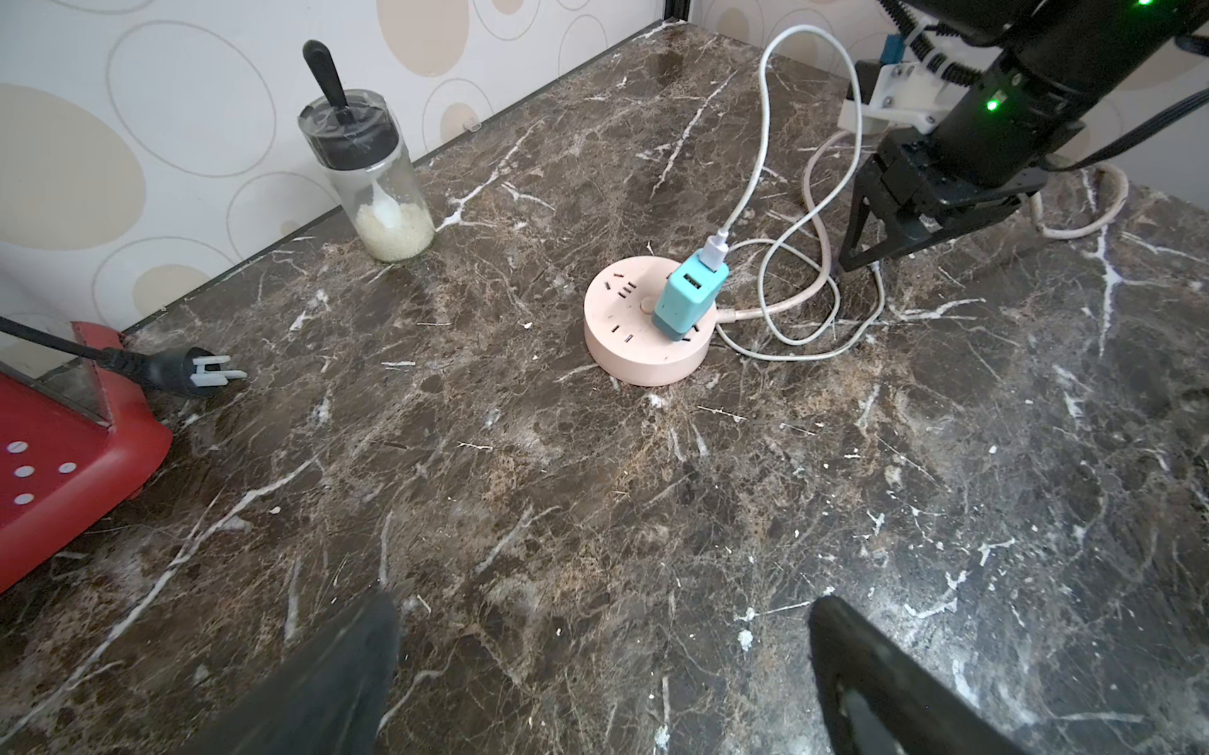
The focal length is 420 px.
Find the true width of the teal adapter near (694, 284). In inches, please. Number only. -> 1.2
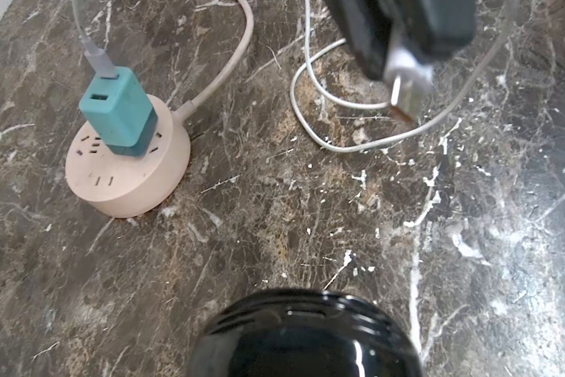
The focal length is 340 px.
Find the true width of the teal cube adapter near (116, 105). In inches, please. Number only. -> 1.7
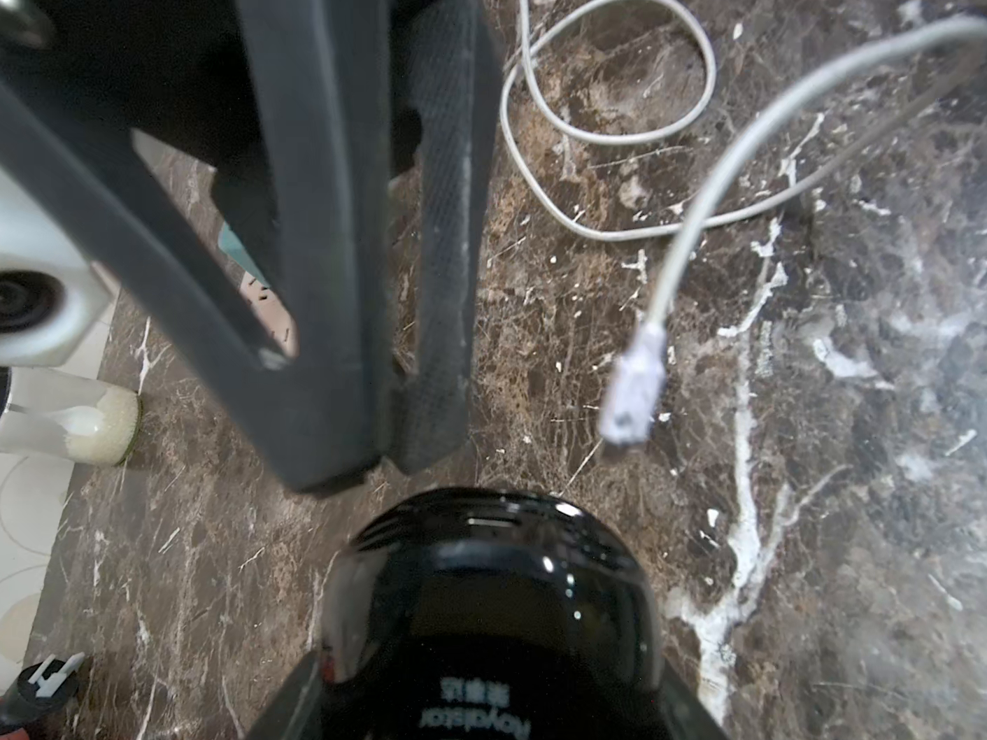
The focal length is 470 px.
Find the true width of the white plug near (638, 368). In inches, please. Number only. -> 0.8
